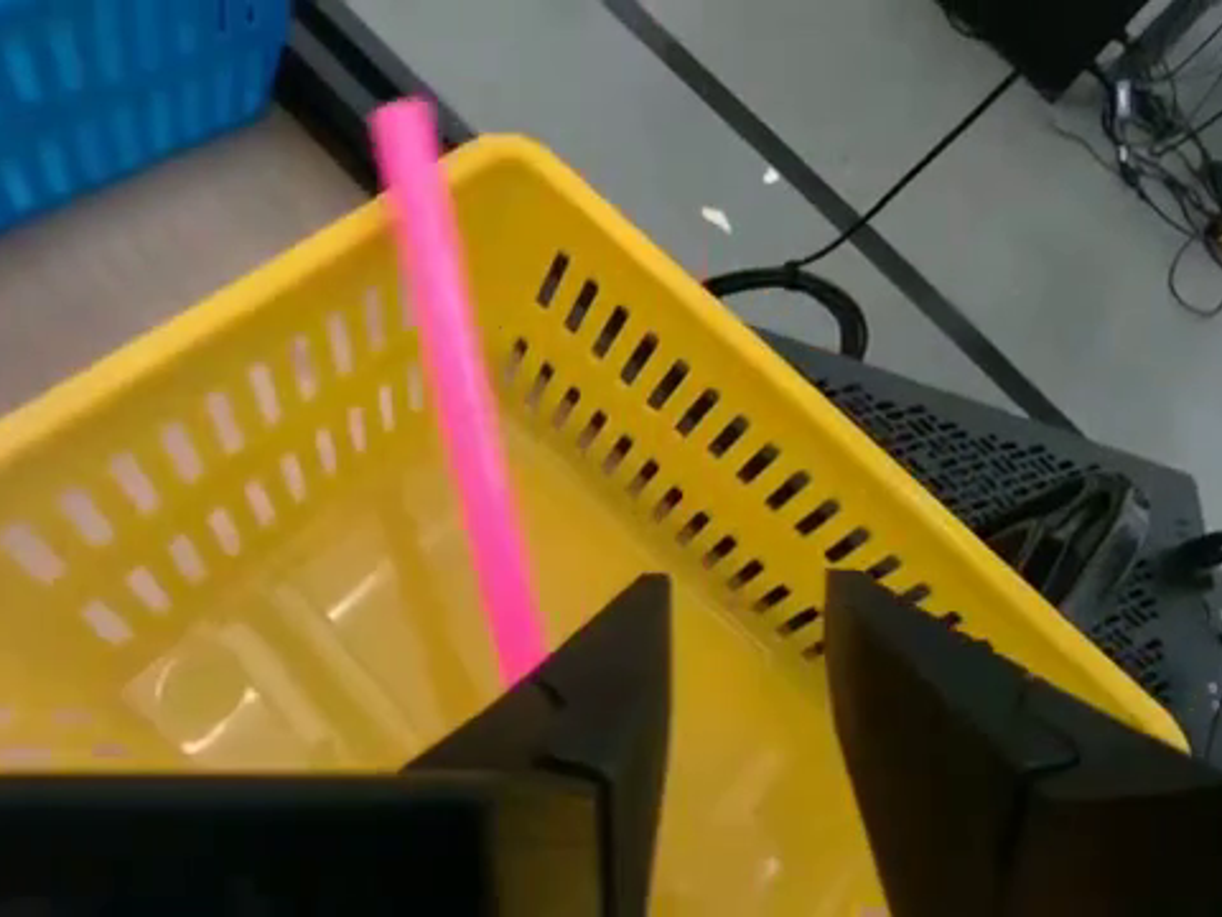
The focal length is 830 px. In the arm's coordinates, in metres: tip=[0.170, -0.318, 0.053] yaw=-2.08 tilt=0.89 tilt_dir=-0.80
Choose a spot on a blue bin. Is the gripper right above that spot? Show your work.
Blue bin: pixel (19, 98)
Going straight down, the gripper lands at: (619, 695)
Error right in the picture ≈ -0.112 m
Error up in the picture ≈ 0.076 m
Picture right, in the arm's axes = (cos(yaw), sin(yaw)) = (cos(-2.08), sin(-2.08)) = (-0.487, -0.873)
Picture up, in the arm's axes = (-sin(yaw), cos(yaw)) = (0.873, -0.487)
Move = error right * picture right + error up * picture up = -0.112 * (-0.487, -0.873) + 0.076 * (0.873, -0.487) = (0.121, 0.061) m
New position = tip + move = (0.170, -0.318) + (0.121, 0.061) = (0.291, -0.257) m
Distance to move = sqrt(0.121^2 + 0.061^2) = 0.136 m
Lined up (within 0.02 m)? 0.136 >= 0.02, so no
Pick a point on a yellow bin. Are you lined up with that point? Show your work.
Yellow bin: pixel (161, 594)
Going straight down, the gripper lands at: (619, 695)
Error right in the picture ≈ -0.081 m
Error up in the picture ≈ 0.009 m
Picture right, in the arm's axes = (cos(yaw), sin(yaw)) = (cos(-2.08), sin(-2.08)) = (-0.487, -0.873)
Picture up, in the arm's axes = (-sin(yaw), cos(yaw)) = (0.873, -0.487)
Move = error right * picture right + error up * picture up = -0.081 * (-0.487, -0.873) + 0.009 * (0.873, -0.487) = (0.047, 0.066) m
New position = tip + move = (0.170, -0.318) + (0.047, 0.066) = (0.217, -0.252) m
Distance to move = sqrt(0.047^2 + 0.066^2) = 0.081 m
Lined up (within 0.02 m)? 0.081 >= 0.02, so no
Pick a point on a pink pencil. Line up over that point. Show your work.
Pink pencil: pixel (403, 123)
Going straight down, the gripper lands at: (619, 695)
Error right in the picture ≈ -0.055 m
Error up in the picture ≈ 0.067 m
Picture right, in the arm's axes = (cos(yaw), sin(yaw)) = (cos(-2.08), sin(-2.08)) = (-0.487, -0.873)
Picture up, in the arm's axes = (-sin(yaw), cos(yaw)) = (0.873, -0.487)
Move = error right * picture right + error up * picture up = -0.055 * (-0.487, -0.873) + 0.067 * (0.873, -0.487) = (0.085, 0.015) m
New position = tip + move = (0.170, -0.318) + (0.085, 0.015) = (0.255, -0.303) m
Distance to move = sqrt(0.085^2 + 0.015^2) = 0.086 m
Lined up before the move (within 0.02 m)? 0.086 >= 0.02, so no
